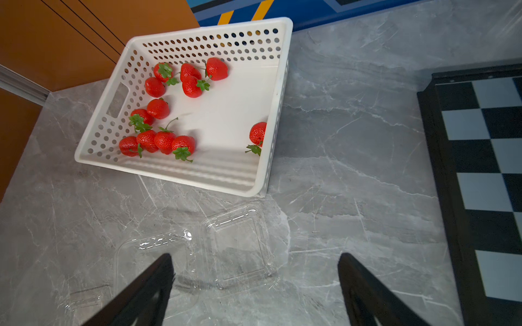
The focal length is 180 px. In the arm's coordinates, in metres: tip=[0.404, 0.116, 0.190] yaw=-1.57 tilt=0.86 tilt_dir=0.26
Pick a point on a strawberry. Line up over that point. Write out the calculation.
Strawberry: pixel (155, 88)
Spot straight below the gripper: (293, 245)
Gap right in the picture ~ -0.281 m
Gap up in the picture ~ 0.291 m
Picture right, in the arm's axes = (cos(yaw), sin(yaw)) = (cos(-1.57), sin(-1.57)) = (0.001, -1.000)
Picture up, in the arm's axes = (-sin(yaw), cos(yaw)) = (1.000, 0.001)
Move = gap right * picture right + gap up * picture up = -0.281 * (0.001, -1.000) + 0.291 * (1.000, 0.001) = (0.291, 0.281) m
New position = tip + move = (0.404, 0.116) + (0.291, 0.281) = (0.695, 0.397) m
Distance to move = sqrt(0.291**2 + 0.281**2) = 0.405 m
Lined up before the move (within 0.02 m)? 0.405 >= 0.02, so no
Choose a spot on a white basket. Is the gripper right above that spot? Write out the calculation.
White basket: pixel (242, 101)
Spot straight below the gripper: (293, 245)
Gap right in the picture ~ -0.083 m
Gap up in the picture ~ 0.239 m
Picture right, in the arm's axes = (cos(yaw), sin(yaw)) = (cos(-1.57), sin(-1.57)) = (0.001, -1.000)
Picture up, in the arm's axes = (-sin(yaw), cos(yaw)) = (1.000, 0.001)
Move = gap right * picture right + gap up * picture up = -0.083 * (0.001, -1.000) + 0.239 * (1.000, 0.001) = (0.239, 0.083) m
New position = tip + move = (0.404, 0.116) + (0.239, 0.083) = (0.643, 0.199) m
Distance to move = sqrt(0.239**2 + 0.083**2) = 0.253 m
Lined up (within 0.02 m)? 0.253 >= 0.02, so no
